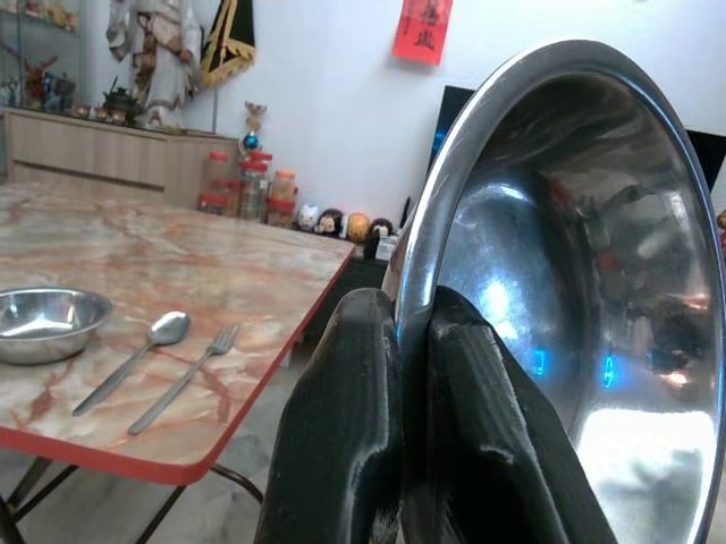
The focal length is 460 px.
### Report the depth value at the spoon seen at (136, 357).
The spoon seen at (136, 357) sits about 45.5 cm away.

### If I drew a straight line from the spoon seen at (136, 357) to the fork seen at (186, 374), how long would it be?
approx 5.7 cm

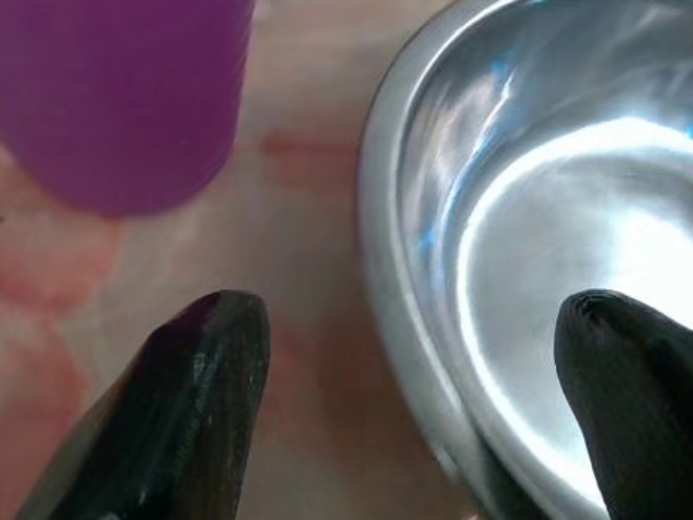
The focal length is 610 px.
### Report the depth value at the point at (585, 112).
The point at (585, 112) sits about 17.3 cm away.

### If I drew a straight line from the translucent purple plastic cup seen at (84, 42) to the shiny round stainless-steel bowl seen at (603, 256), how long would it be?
approx 13.8 cm

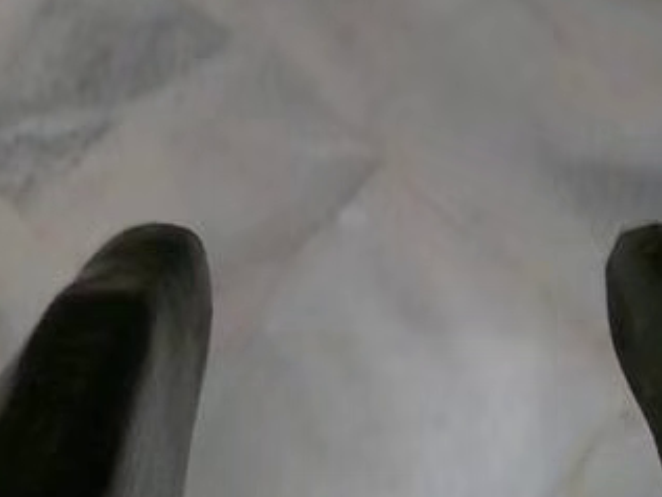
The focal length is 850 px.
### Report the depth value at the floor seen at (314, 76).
The floor seen at (314, 76) sits about 72.3 cm away.

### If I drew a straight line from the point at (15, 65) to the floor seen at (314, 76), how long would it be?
approx 27.4 cm

